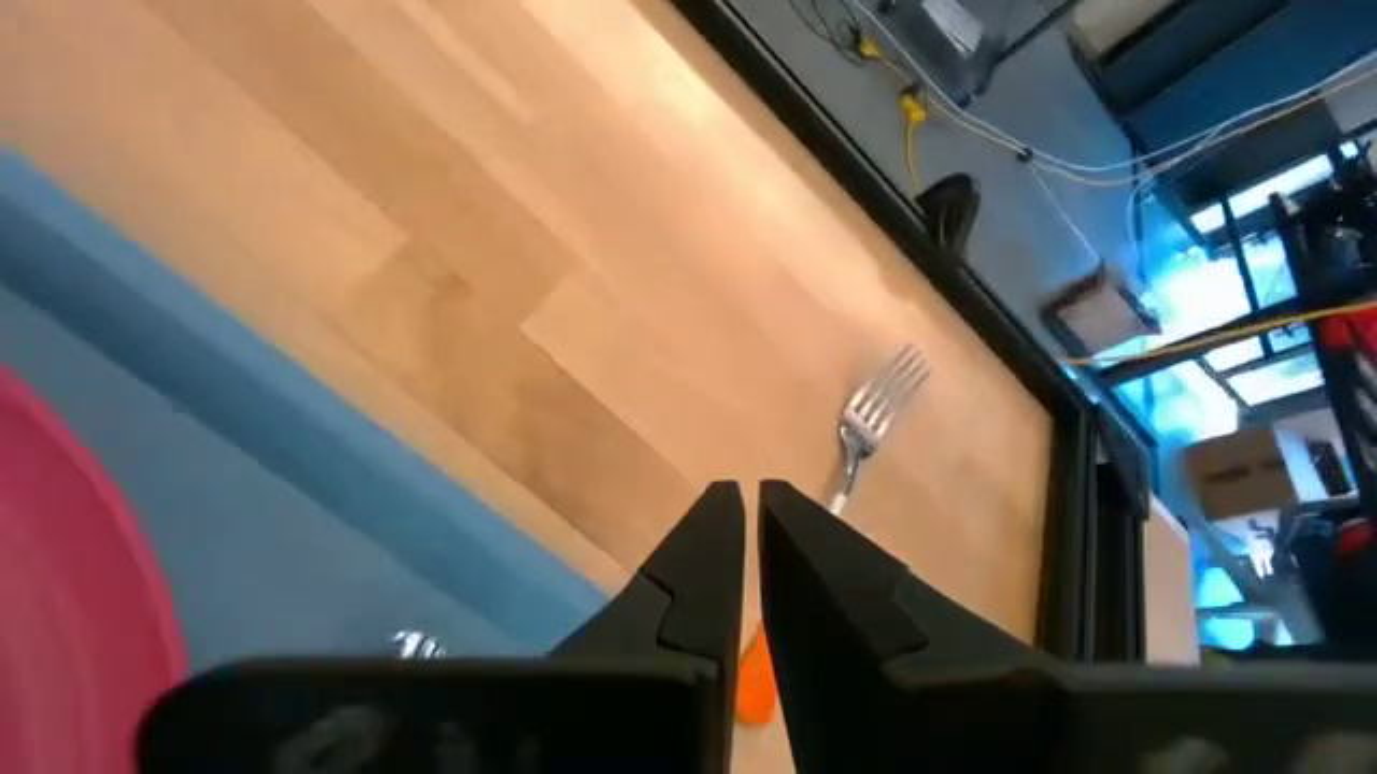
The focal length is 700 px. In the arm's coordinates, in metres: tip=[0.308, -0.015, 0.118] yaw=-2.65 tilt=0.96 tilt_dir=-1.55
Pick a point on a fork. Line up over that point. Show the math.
Fork: pixel (876, 400)
Where the gripper would land: (476, 612)
Error right in the picture ≈ 0.206 m
Error up in the picture ≈ 0.127 m
Picture right, in the arm's axes = (cos(yaw), sin(yaw)) = (cos(-2.65), sin(-2.65)) = (-0.882, -0.472)
Picture up, in the arm's axes = (-sin(yaw), cos(yaw)) = (0.472, -0.882)
Move = error right · picture right + error up · picture up = 0.206 · (-0.882, -0.472) + 0.127 · (0.472, -0.882) = (-0.122, -0.209) m
Goal = tip + move = (0.308, -0.015) + (-0.122, -0.209) = (0.186, -0.224) m
Distance to move = √((-0.122)² + (-0.209)²) = 0.242 m
Lined up before moving (within 0.02 m)? 0.242 ≥ 0.02, so no
